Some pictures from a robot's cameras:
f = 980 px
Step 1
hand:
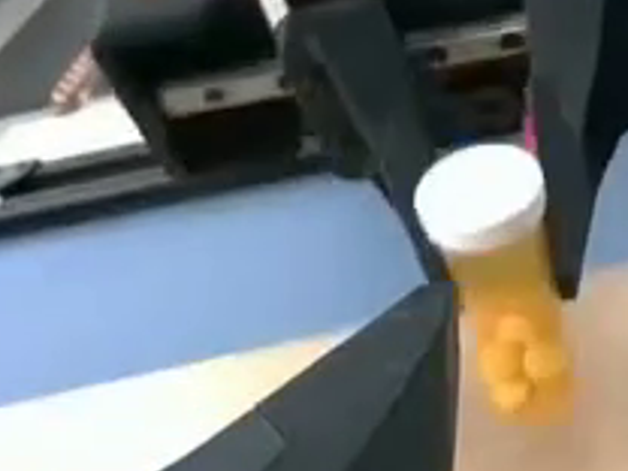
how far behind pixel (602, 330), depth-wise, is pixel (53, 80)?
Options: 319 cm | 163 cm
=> 319 cm
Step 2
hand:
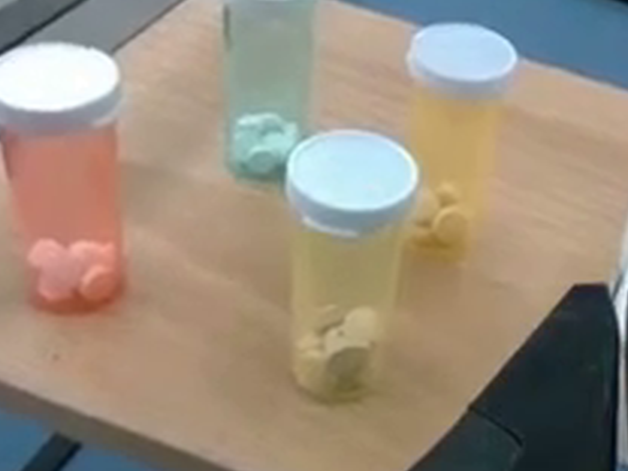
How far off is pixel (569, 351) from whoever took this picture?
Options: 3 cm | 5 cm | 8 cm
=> 8 cm
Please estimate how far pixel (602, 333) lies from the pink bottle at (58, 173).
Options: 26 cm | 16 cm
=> 16 cm
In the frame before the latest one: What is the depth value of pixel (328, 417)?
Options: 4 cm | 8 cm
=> 8 cm
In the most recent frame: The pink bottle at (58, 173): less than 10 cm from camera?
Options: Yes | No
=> No
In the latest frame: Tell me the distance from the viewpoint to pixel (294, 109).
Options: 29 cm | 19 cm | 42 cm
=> 29 cm
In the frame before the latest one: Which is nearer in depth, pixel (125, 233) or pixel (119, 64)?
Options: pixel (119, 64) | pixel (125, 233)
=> pixel (119, 64)
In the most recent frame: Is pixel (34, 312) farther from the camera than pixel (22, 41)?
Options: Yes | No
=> No
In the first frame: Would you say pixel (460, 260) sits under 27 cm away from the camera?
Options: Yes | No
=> Yes
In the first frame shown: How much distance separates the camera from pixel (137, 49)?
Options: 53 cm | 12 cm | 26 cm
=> 26 cm
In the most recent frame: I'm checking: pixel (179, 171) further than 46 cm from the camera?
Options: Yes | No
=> No
